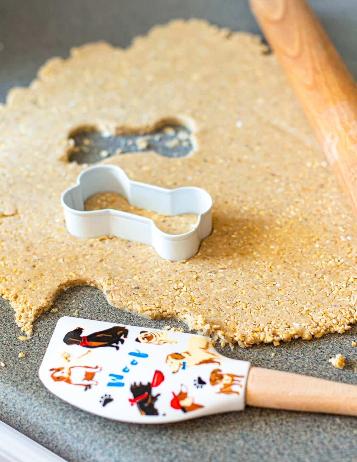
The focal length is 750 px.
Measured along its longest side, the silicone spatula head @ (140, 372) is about 0.09 m.
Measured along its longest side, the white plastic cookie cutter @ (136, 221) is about 0.08 m.
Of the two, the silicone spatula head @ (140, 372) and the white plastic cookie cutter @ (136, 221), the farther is the white plastic cookie cutter.
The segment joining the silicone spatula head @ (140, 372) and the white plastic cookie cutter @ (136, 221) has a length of 0.09 m.
